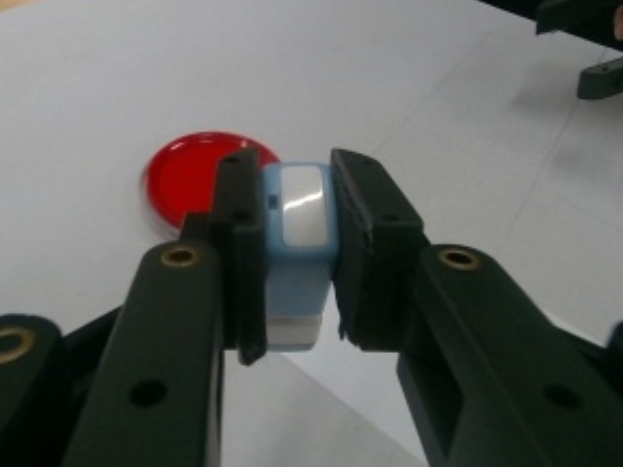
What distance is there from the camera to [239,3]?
405 mm

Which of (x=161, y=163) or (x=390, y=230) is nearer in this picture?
(x=390, y=230)

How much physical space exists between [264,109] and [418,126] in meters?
0.107

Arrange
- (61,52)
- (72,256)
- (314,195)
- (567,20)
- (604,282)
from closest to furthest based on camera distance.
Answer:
(314,195) < (72,256) < (604,282) < (61,52) < (567,20)

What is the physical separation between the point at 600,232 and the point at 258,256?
0.278 meters

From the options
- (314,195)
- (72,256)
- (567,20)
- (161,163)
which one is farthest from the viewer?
(567,20)

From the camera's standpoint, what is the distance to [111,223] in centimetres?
23.0

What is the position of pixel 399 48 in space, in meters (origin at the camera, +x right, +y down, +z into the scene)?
(0.072, -0.155, 0.403)

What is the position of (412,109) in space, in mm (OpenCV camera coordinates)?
(71, -89, 346)

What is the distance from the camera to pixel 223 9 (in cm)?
39.3

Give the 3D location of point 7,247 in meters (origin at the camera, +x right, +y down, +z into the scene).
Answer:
(-0.144, 0.007, 0.208)

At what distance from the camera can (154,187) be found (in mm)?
231

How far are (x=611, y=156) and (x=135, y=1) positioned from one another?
1.262 feet

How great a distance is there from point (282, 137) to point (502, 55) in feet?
0.796

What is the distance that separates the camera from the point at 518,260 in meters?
0.268

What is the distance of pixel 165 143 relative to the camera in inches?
10.80

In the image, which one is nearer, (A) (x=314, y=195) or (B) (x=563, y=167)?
(A) (x=314, y=195)

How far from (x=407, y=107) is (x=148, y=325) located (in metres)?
0.317

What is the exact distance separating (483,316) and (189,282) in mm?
43

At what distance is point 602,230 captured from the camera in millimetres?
299

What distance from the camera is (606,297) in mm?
264

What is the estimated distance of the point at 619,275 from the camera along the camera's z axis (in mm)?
277
